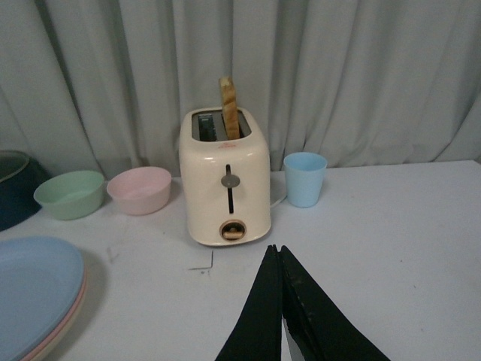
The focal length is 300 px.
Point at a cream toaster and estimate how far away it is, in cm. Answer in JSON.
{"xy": [226, 173], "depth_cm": 39.4}
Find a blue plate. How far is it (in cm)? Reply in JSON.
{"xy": [40, 267], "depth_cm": 43.8}
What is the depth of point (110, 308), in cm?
38.3
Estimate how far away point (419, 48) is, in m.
0.534
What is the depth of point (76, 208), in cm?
54.3
